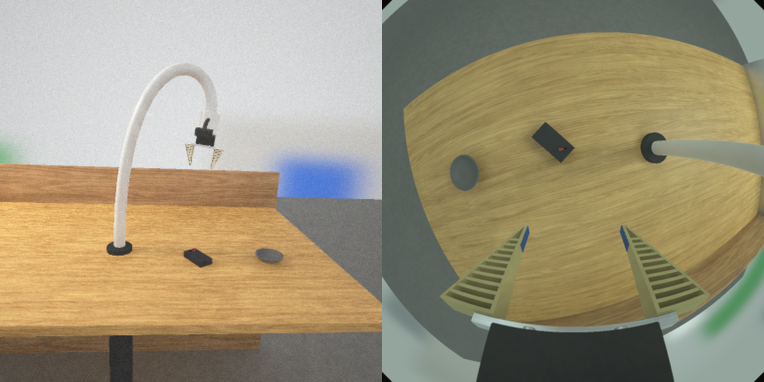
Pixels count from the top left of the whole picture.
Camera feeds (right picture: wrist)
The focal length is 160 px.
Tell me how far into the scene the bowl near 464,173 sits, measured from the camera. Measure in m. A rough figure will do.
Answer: About 0.38m.
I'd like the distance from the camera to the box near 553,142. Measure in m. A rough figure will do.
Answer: About 0.38m.
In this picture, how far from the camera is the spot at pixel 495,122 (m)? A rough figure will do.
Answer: About 0.37m.
